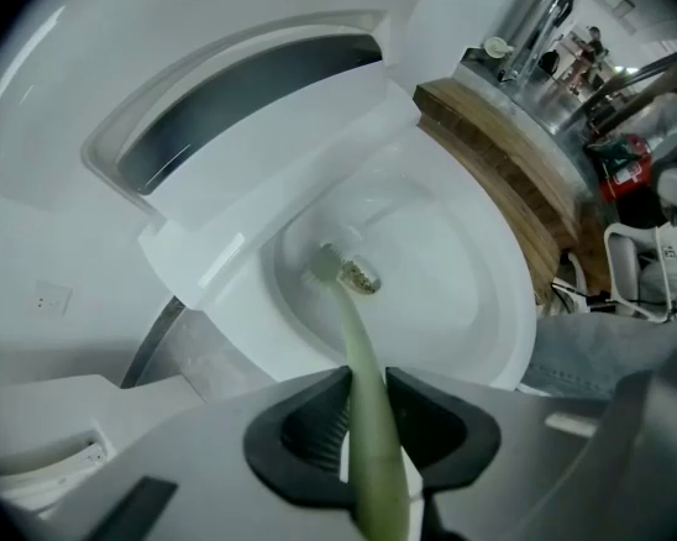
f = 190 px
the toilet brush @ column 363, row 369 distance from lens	10.7 cm.
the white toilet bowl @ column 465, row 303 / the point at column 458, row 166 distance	24.0 cm.
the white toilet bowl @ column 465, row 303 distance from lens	29.4 cm.
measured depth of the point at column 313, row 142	18.3 cm.
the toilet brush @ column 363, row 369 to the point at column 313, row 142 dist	22.0 cm.
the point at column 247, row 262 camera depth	19.7 cm.
